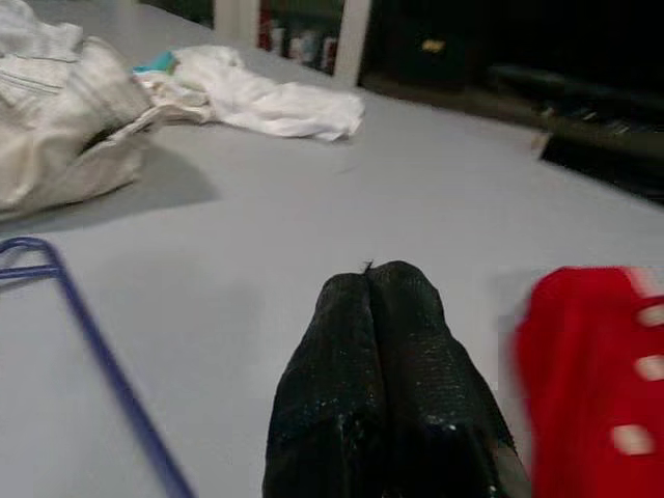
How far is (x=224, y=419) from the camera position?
0.644 ft

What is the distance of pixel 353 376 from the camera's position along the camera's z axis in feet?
0.201

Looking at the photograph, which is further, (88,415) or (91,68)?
(91,68)

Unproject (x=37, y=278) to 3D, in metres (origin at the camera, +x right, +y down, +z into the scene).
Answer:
(-0.177, 0.021, 0.252)

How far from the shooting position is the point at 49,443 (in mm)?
177

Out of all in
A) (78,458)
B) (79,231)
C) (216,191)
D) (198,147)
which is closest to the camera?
(78,458)

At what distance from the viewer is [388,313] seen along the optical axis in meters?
0.077

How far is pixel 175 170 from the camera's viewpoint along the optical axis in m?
0.391

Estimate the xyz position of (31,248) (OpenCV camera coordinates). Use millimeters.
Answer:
(-195, 3, 273)

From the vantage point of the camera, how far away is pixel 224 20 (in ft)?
3.836

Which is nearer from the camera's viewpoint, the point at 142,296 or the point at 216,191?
the point at 142,296

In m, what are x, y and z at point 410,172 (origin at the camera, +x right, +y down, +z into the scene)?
(0.093, -0.082, 0.481)

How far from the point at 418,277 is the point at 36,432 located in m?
0.186

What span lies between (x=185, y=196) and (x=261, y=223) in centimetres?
7.3

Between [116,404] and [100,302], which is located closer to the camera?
[116,404]

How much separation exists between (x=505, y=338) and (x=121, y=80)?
310mm

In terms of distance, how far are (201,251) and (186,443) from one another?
0.144m

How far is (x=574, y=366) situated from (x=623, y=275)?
0.133m

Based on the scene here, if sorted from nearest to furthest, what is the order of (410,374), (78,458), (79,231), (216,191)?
(410,374)
(78,458)
(79,231)
(216,191)

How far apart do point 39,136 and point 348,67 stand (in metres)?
1.056

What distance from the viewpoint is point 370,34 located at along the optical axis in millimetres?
1172

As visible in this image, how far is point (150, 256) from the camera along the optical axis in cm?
28.6

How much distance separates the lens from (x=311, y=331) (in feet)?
0.247
